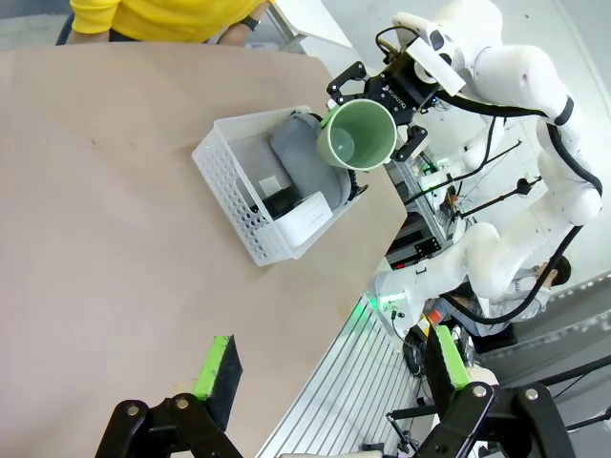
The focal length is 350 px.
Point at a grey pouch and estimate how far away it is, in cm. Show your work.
Pixel: (293, 137)
Endpoints: (287, 121), (339, 206)
Size in the image = √((339 − 287)² + (206 − 121)²) = 100 px
Actual size ≈ 17.9 cm
Distance = focal length × actual size ÷ size in the image = 350 × 17.9 ÷ 100 = 62.6 cm
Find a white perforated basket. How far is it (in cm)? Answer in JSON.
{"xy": [251, 156], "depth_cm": 57.4}
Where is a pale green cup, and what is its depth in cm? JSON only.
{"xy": [357, 140], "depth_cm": 48.3}
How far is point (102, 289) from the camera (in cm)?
30.9
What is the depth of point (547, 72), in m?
0.357
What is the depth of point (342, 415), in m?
0.719
